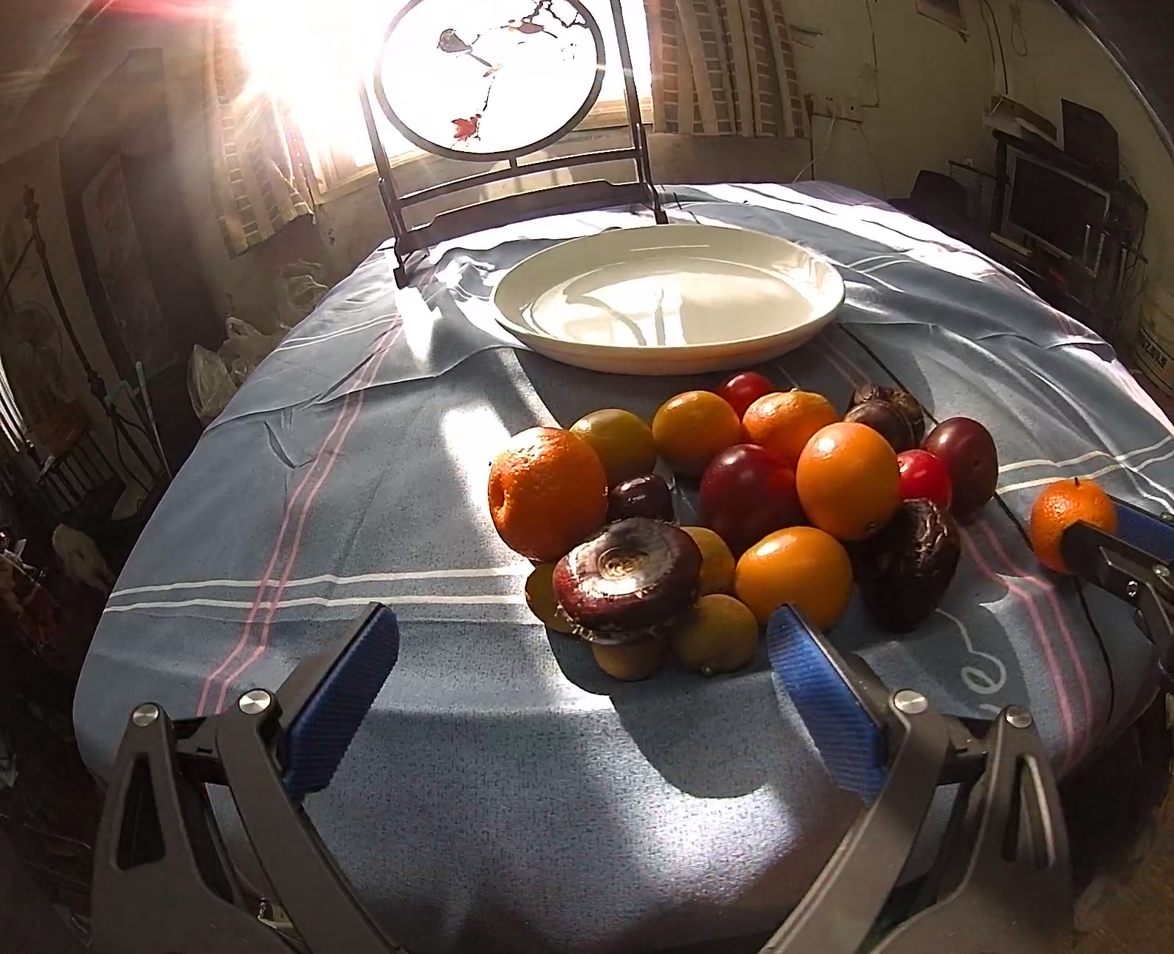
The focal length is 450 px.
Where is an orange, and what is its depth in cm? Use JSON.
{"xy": [548, 481], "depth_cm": 14.0}
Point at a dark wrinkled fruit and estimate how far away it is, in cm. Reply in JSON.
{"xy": [907, 568], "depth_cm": 10.6}
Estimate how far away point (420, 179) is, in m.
1.009
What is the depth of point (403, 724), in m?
0.114
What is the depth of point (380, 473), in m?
0.232
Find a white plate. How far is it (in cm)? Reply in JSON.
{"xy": [658, 299], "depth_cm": 31.6}
